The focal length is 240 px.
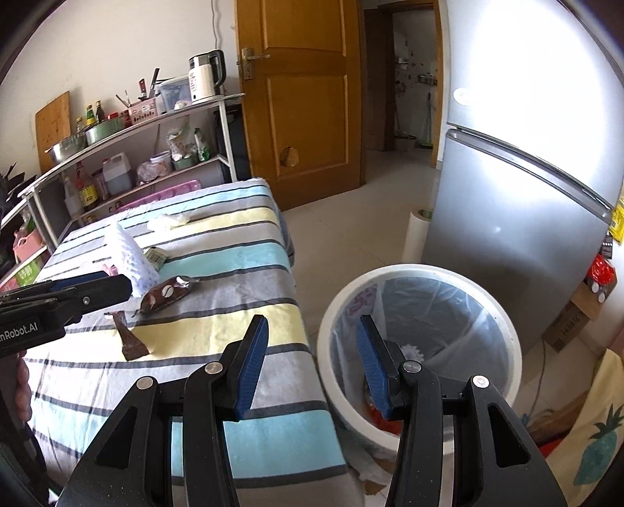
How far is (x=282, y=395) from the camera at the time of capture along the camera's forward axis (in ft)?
0.493

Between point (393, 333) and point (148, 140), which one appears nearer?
point (393, 333)

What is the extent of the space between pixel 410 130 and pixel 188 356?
3487 mm

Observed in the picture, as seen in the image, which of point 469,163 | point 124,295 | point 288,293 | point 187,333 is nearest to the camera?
point 124,295

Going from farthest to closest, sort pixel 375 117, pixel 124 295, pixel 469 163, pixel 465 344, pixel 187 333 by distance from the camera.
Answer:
1. pixel 375 117
2. pixel 469 163
3. pixel 465 344
4. pixel 187 333
5. pixel 124 295

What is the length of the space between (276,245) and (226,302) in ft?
0.338

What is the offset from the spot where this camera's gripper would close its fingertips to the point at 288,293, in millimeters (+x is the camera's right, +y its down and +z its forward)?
(-23, -6, 104)

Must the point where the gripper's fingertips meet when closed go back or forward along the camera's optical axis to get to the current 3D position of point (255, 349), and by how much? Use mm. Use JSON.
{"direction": "back", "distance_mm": 36}

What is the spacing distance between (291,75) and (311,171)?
1.963 feet

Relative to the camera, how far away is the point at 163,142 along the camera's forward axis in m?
1.086

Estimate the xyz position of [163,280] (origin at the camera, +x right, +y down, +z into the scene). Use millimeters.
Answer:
(-178, 21, 252)

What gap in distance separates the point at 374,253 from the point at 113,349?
1.038 metres

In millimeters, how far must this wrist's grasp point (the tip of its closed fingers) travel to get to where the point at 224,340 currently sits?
99

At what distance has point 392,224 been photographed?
1.266m

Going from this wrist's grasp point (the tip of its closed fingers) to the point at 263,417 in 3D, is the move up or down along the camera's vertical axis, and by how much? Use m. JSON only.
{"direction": "down", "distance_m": 0.069}

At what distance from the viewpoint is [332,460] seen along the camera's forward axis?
0.115m

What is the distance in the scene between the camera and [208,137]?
118.8 cm

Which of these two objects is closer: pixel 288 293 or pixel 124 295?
pixel 124 295

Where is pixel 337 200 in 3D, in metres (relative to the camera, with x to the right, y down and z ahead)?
(0.171, -0.402, 1.512)

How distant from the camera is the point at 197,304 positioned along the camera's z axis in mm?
219

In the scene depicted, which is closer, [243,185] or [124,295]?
[124,295]

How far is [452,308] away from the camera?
29.7 centimetres

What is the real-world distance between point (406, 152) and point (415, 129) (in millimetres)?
602

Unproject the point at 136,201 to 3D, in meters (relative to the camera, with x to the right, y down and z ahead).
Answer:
(-0.930, -0.324, 1.005)

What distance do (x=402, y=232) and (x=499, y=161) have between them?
0.831 metres

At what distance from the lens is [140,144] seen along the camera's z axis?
1.009 meters

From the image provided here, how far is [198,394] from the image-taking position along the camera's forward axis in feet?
0.202
